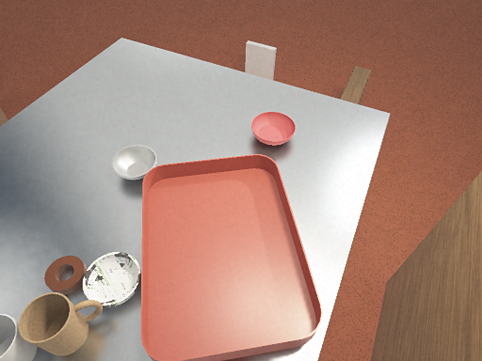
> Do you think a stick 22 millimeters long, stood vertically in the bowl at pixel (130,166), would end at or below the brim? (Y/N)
Y.
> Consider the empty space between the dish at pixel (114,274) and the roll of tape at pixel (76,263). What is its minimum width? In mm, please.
13 millimeters.
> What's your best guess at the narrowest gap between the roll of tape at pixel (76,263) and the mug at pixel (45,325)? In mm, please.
35 millimeters.
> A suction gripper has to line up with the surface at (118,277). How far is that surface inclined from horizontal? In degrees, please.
0°.
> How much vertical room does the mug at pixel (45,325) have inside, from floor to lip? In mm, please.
79 millimeters.
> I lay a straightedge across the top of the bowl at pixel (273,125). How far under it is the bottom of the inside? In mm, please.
28 millimeters.
